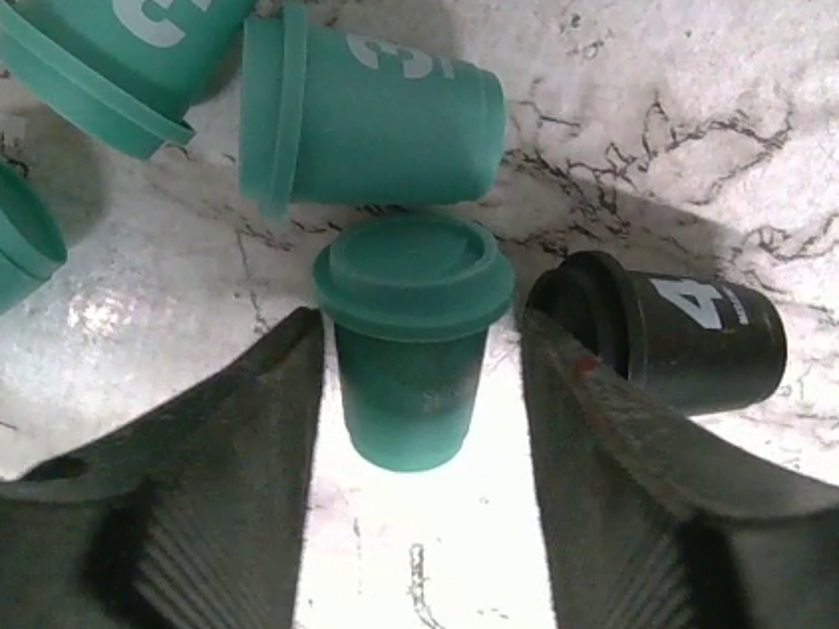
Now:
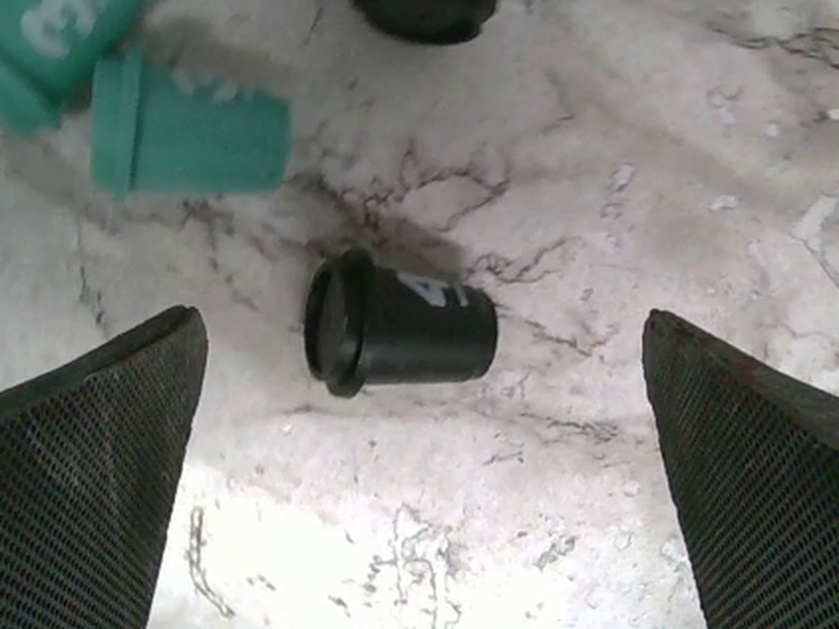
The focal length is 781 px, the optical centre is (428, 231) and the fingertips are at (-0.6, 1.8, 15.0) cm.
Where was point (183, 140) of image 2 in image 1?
[367, 127]
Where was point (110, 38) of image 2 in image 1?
[241, 2]
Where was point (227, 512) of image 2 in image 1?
[450, 546]
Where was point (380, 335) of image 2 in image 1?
[648, 376]
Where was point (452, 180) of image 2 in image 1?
[713, 135]
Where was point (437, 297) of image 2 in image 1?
[709, 314]
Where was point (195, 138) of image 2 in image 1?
[382, 124]
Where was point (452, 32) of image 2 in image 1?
out of view
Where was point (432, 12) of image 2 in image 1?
out of view
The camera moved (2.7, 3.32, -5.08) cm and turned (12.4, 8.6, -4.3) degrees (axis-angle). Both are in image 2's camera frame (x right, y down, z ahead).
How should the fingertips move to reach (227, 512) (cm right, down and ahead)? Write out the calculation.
Match in image 1: (450, 546)
Lens distortion: small
With the camera's turn undone = (450, 546) rotated by (-12.4, -8.6, 4.3) degrees = (293, 766)
Disparity in y = 766 - 512 = 254 px
Pixels from centre = 766 - 231 = 535 px
Depth = (focal length * move down - pixels from centre * move ahead) / disparity = (781 * 3.32 - 535 * (-5.08)) / 254 = (2592.92 - (-2717.8)) / 254 = 5310.72 / 254 = 20.9 cm
Right of the camera = (x - centre x) * depth / focal length = (227 - 428) * 20.9 / 781 = -5.4 cm
Down from the camera = (y - centre y) * depth / focal length = (512 - 231) * 20.9 / 781 = 7.5 cm
Offset = (right, down, depth) - fingertips = (-5.4, 7.5, 20.9) - (-0.6, 1.8, 15.0) = (-4.8, 5.7, 5.9) cm
Between the fingers? no
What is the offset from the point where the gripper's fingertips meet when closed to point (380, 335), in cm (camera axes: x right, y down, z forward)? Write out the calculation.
Match in image 1: (648, 376)
Lens distortion: small
With the camera's turn undone = (648, 376) rotated by (-12.4, -8.6, 4.3) degrees = (518, 567)
Disparity in y = 567 - 335 = 232 px
Pixels from centre = 567 - 231 = 336 px
Depth = (focal length * move down - pixels from centre * move ahead) / disparity = (781 * 3.32 - 336 * (-5.08)) / 232 = (2592.92 - (-1706.88)) / 232 = 4299.8 / 232 = 18.5 cm
Right of the camera = (x - centre x) * depth / focal length = (380 - 428) * 18.5 / 781 = -1.1 cm
Down from the camera = (y - centre y) * depth / focal length = (335 - 231) * 18.5 / 781 = 2.5 cm
Offset = (right, down, depth) - fingertips = (-1.1, 2.5, 18.5) - (-0.6, 1.8, 15.0) = (-0.5, 0.7, 3.5) cm
Between the fingers? no
